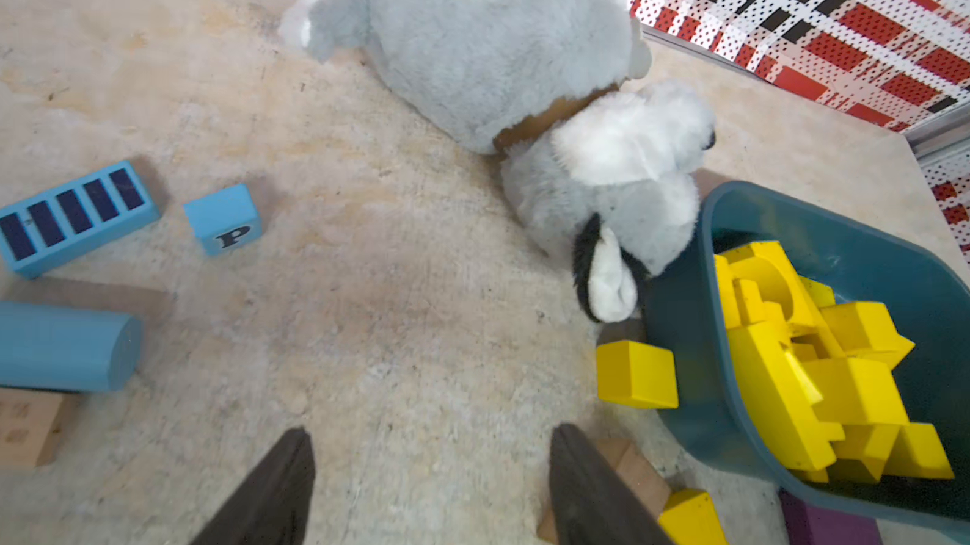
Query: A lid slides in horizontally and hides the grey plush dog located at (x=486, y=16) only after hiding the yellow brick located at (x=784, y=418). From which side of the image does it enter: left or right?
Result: right
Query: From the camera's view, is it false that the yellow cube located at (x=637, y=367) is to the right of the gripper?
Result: no
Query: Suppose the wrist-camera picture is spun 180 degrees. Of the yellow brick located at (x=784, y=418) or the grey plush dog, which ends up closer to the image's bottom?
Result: the grey plush dog
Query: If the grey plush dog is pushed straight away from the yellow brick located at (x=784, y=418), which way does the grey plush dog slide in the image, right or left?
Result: left
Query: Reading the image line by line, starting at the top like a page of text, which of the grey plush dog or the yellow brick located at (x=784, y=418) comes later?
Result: the yellow brick
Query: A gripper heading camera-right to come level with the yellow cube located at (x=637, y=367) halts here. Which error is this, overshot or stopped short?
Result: stopped short
